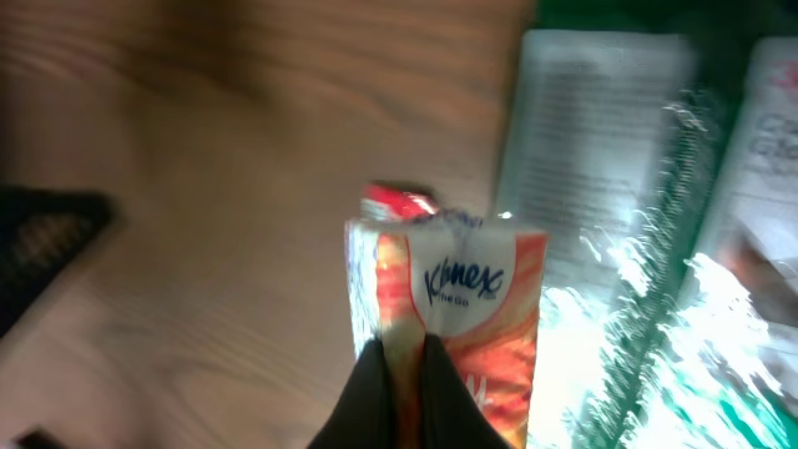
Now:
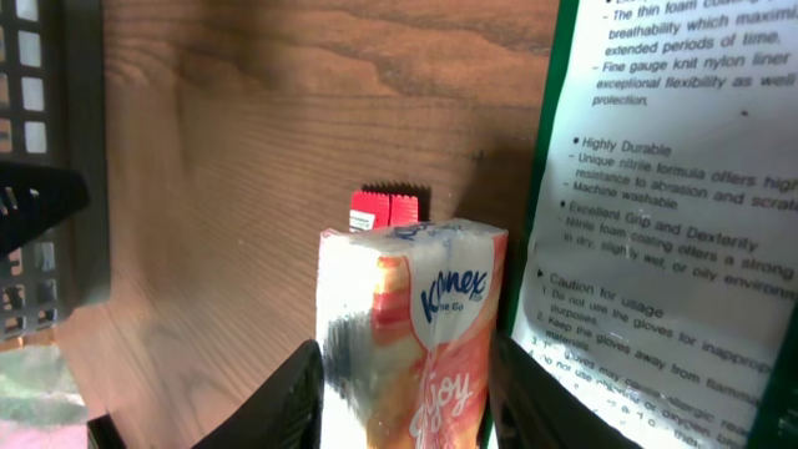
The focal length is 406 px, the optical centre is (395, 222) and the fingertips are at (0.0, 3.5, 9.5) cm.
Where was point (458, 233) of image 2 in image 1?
[472, 224]
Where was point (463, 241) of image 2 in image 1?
[473, 232]
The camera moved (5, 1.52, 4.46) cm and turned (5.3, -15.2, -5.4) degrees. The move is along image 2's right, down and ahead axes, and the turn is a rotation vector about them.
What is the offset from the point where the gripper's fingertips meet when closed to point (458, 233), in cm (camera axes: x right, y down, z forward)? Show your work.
Match in image 1: (472, 224)
Lens distortion: small
With the camera's turn undone = (472, 224) rotated by (-5.3, 15.2, 5.4) degrees = (591, 277)
Parallax in x = 591 - 458 = 133 px
Pixels from centre = 591 - 395 = 196 px
Depth = (focal length × move right - pixels from centre × move ahead) / parallax = (406 × 5 - 196 × 4.46) / 133 = (2030 - 874.16) / 133 = 1155.84 / 133 = 8.7 cm
Right of the camera = (x - centre x) × depth / focal length = (458 - 395) × 8.7 / 406 = 1.3 cm
Down from the camera = (y - centre y) × depth / focal length = (233 - 222) × 8.7 / 406 = 0.2 cm
Offset = (right, down, depth) - fingertips = (1.3, 0.2, 8.7) - (0.0, 3.5, 9.5) = (1.3, -3.3, -0.8) cm
Between the fingers? no
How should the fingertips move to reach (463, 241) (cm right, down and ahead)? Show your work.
Match in image 1: (473, 232)
Lens distortion: small
With the camera's turn undone = (473, 232) rotated by (-5.3, 15.2, 5.4) degrees = (591, 286)
Parallax in x = 591 - 463 = 128 px
Pixels from centre = 591 - 395 = 196 px
Depth = (focal length × move right - pixels from centre × move ahead) / parallax = (406 × 5 - 196 × 4.46) / 128 = (2030 - 874.16) / 128 = 1155.84 / 128 = 9.0 cm
Right of the camera = (x - centre x) × depth / focal length = (463 - 395) × 9.0 / 406 = 1.5 cm
Down from the camera = (y - centre y) × depth / focal length = (241 - 222) × 9.0 / 406 = 0.4 cm
Offset = (right, down, depth) - fingertips = (1.5, 0.4, 9.0) - (0.0, 3.5, 9.5) = (1.5, -3.1, -0.5) cm
Between the fingers? no
